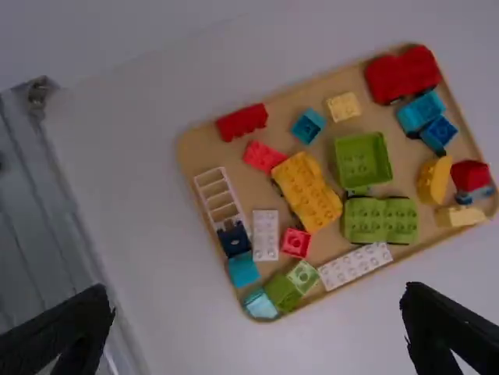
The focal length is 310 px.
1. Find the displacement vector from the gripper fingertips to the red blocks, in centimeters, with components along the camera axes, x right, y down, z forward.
(1.0, -7.8, 30.1)
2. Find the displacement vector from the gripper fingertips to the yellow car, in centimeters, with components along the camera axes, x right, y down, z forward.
(6.5, -3.3, 28.7)
